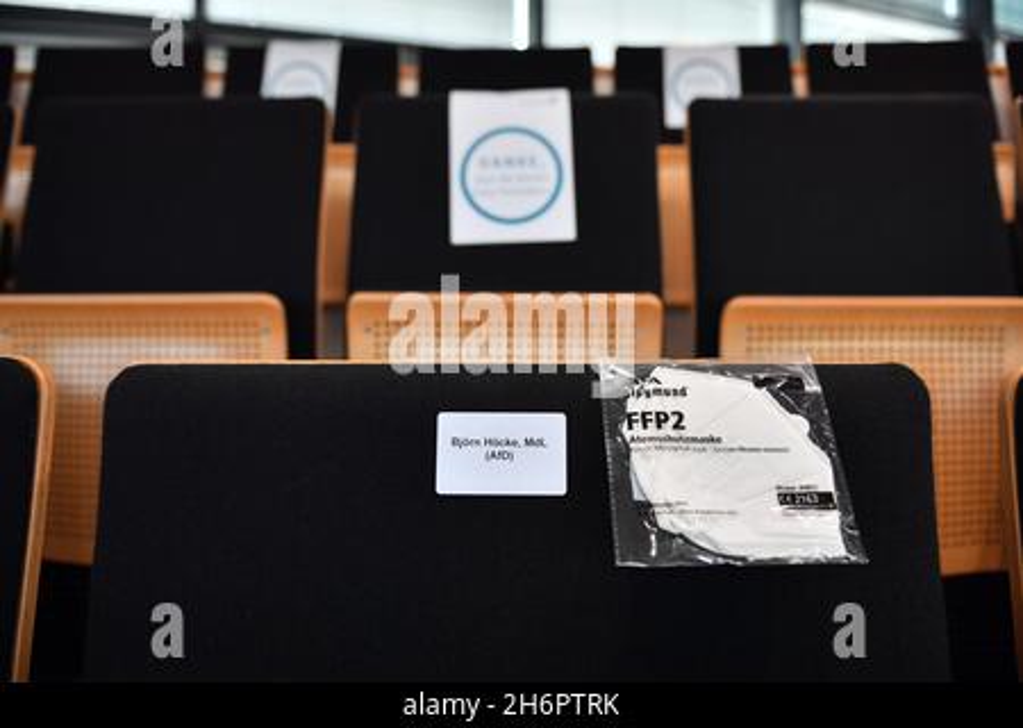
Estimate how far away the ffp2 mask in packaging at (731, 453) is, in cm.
67.7
